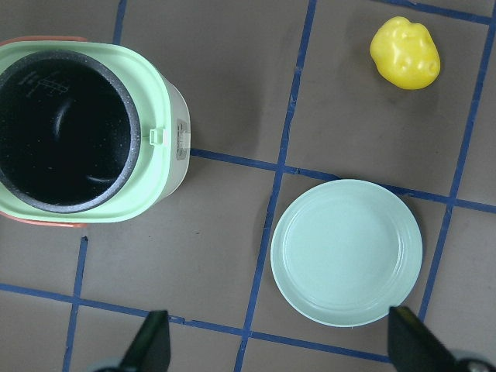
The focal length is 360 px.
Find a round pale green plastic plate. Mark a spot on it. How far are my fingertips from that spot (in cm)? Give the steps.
Where the fingertips would meet: at (276, 318), depth ~ 16.0 cm
Round pale green plastic plate: at (346, 248), depth ~ 49.1 cm
Ahead = object depth - fingertip depth = 49.1 - 16.0 = 33.1 cm
Right of the fingertips ~ 11.8 cm
Down from the fingertips ~ 2.9 cm
Distance = sqrt(ahead**2 + right**2 + down**2) = sqrt(33.1**2 + 11.8**2 + 2.9**2) = 35.3 cm
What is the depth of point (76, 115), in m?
0.419
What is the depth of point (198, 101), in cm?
48.0
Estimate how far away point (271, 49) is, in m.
0.473
